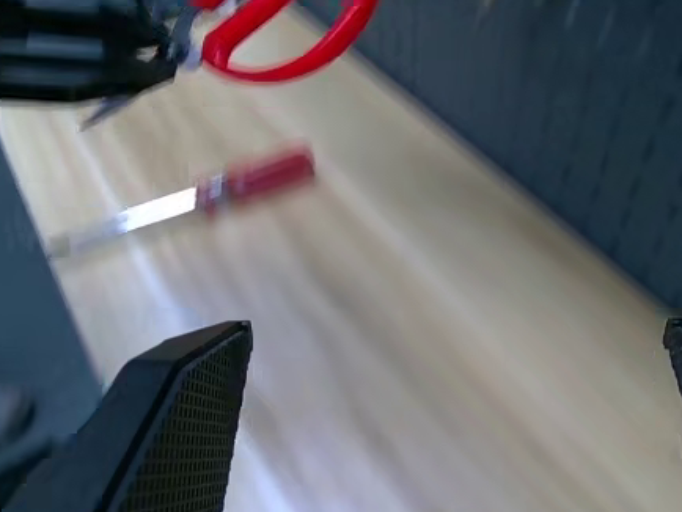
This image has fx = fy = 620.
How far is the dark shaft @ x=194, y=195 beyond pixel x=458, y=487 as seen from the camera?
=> Roughly 15.5 centimetres
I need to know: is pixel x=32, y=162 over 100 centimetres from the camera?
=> No
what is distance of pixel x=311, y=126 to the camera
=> Roughly 49.9 centimetres
